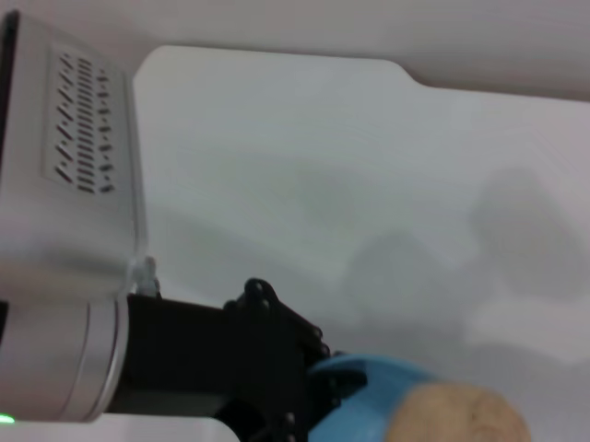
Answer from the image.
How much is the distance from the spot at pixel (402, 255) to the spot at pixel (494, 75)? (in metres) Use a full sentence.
A straight line from the spot at pixel (402, 255) to the spot at pixel (494, 75) would be 0.175 meters long.
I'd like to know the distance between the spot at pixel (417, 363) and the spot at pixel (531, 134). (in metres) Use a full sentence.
Between the spot at pixel (417, 363) and the spot at pixel (531, 134), the distance is 0.184 meters.
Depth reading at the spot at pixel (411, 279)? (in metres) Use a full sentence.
From where the picture was taken, the spot at pixel (411, 279) is about 0.405 meters away.
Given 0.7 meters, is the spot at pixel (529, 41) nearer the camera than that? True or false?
true
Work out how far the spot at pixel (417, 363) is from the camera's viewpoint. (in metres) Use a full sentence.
The estimated depth of the spot at pixel (417, 363) from the camera is 0.376 meters.
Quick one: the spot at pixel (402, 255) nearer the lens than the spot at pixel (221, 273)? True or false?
true
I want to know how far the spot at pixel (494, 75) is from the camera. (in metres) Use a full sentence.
From the viewpoint of this photo, the spot at pixel (494, 75) is 0.463 meters away.
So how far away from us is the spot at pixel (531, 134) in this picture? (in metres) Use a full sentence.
From where the picture was taken, the spot at pixel (531, 134) is about 0.406 meters away.
